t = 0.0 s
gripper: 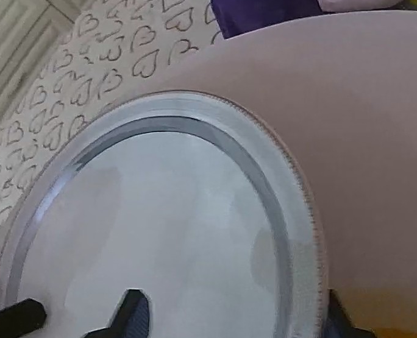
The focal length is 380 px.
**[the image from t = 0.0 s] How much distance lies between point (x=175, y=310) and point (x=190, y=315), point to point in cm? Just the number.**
0.8

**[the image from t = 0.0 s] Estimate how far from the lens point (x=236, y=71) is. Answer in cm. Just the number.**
19.7

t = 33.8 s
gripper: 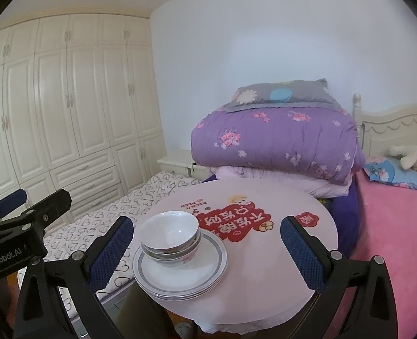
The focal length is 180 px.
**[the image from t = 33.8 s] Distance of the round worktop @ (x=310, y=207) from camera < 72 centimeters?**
yes

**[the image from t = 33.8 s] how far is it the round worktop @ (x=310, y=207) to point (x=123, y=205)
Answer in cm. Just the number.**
139.9

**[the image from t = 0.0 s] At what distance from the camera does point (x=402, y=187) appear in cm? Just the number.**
13.5

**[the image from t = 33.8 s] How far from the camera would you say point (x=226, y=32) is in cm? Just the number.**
130.1

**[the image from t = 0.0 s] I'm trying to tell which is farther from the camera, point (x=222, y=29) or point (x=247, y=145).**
point (x=222, y=29)

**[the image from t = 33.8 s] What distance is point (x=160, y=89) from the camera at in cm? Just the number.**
206.9

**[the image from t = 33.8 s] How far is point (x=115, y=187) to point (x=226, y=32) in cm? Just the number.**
200.5

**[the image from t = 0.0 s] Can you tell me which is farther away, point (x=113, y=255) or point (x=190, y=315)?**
point (x=113, y=255)

